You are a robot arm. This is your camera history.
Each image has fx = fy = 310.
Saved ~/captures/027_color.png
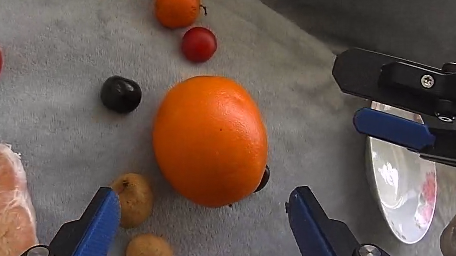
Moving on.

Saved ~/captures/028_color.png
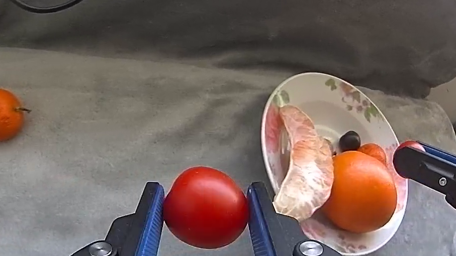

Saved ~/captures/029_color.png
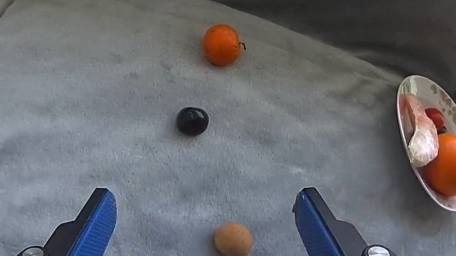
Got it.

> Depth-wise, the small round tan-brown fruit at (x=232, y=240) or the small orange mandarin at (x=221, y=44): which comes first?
the small round tan-brown fruit
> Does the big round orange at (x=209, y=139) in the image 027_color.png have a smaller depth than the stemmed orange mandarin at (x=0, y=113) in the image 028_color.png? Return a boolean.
true
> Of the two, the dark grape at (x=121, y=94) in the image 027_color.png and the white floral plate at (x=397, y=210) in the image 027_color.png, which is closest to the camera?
the dark grape
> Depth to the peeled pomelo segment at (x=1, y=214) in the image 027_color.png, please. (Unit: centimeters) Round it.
around 11 centimetres
